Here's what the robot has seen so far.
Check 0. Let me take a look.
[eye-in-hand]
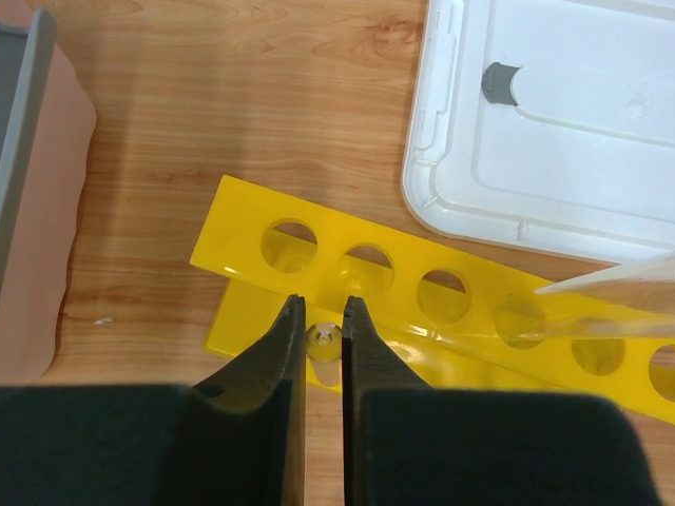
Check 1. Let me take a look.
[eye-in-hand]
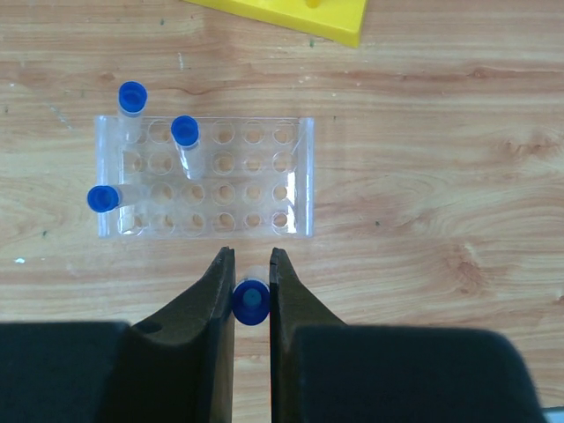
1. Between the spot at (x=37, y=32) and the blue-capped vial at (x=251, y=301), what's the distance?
Roughly 25.1 centimetres.
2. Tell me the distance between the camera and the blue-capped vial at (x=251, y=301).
Somewhere near 11.8 centimetres.
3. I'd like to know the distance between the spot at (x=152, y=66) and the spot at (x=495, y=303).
Roughly 30.4 centimetres in a straight line.
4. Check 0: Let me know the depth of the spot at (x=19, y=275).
20.3 centimetres from the camera.
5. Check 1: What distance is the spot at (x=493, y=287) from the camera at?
Depth: 29.0 centimetres.
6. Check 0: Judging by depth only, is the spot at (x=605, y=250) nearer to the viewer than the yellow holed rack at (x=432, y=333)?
no
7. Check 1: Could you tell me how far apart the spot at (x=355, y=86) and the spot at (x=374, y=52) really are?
Straight line: 2.8 centimetres.
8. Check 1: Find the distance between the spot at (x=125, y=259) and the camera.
That's 26.3 centimetres.
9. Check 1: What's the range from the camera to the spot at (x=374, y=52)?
Its depth is about 26.9 centimetres.
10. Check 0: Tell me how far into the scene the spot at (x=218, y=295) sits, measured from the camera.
Its depth is about 26.3 centimetres.
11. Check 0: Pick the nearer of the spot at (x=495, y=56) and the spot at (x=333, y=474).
Should be the spot at (x=333, y=474).
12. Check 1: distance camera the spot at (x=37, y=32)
24.7 centimetres.
